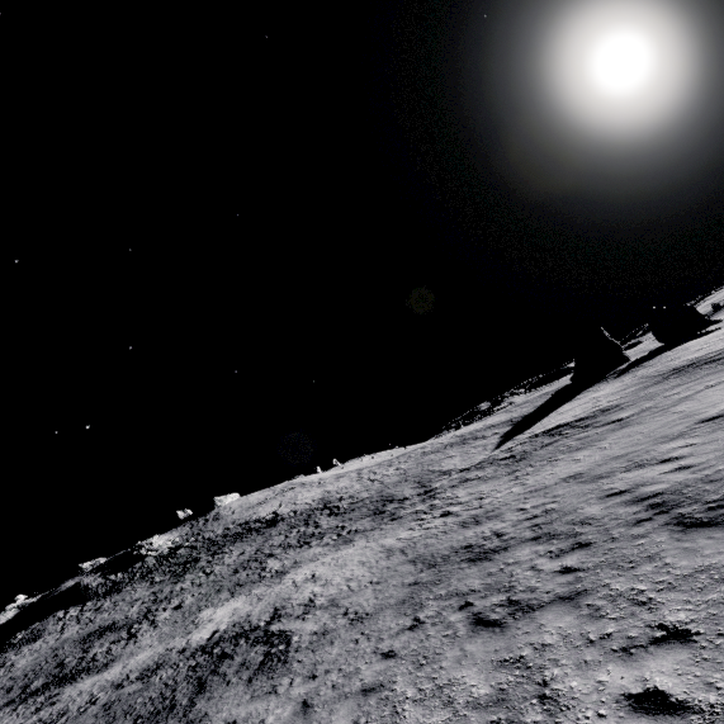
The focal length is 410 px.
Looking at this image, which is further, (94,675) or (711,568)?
(94,675)

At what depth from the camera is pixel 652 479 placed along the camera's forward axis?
10478 millimetres

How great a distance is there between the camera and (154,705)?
44.0 ft

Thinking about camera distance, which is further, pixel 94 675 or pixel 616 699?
pixel 94 675

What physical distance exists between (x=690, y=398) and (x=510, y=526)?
1116cm

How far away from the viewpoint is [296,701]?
343 inches

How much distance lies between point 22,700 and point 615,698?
3529 cm

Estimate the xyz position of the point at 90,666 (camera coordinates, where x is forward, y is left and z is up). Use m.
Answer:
(25.16, 16.73, -18.93)

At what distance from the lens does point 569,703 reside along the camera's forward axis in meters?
4.70

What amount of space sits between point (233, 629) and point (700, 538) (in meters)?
18.3

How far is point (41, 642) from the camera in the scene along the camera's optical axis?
38537mm

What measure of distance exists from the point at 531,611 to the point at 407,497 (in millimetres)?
24563

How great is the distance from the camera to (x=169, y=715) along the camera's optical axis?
39.4 feet

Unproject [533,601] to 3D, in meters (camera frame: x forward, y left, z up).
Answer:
(7.52, -3.22, -4.53)

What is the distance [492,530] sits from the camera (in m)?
13.9

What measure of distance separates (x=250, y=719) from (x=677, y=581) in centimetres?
910

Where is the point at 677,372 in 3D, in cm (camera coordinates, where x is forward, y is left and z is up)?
(2574, -2032, -78)

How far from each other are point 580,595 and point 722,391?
14241 millimetres

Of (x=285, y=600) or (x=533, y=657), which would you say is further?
(x=285, y=600)

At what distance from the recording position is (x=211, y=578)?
3293 cm

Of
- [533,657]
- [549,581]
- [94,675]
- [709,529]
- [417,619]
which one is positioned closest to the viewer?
[533,657]

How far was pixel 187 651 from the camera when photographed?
18.2m

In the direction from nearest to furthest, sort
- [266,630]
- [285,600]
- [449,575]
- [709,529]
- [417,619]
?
1. [709,529]
2. [417,619]
3. [449,575]
4. [266,630]
5. [285,600]
